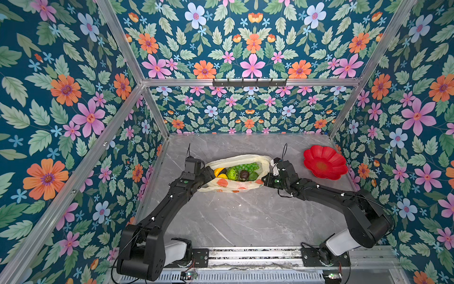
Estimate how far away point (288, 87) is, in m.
0.998
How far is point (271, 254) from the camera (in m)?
0.773
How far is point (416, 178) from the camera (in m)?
0.681
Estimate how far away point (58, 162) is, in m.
0.544
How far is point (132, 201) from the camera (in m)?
0.910
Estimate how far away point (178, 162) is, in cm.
108.6
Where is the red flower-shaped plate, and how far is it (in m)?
(325, 162), 1.087 m
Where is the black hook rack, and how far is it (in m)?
(271, 83), 0.935 m
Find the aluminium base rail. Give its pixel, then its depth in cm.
(280, 265), 73.7 cm
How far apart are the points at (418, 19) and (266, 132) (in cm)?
85.6
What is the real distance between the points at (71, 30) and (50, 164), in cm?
44.9
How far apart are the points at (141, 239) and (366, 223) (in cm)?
58.9
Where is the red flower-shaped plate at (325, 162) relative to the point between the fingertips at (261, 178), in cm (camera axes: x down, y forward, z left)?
-7.2, 17.6, -41.9
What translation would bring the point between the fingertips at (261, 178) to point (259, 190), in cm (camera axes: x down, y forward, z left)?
7.8, 5.6, 0.5
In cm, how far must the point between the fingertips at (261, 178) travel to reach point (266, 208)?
15.6
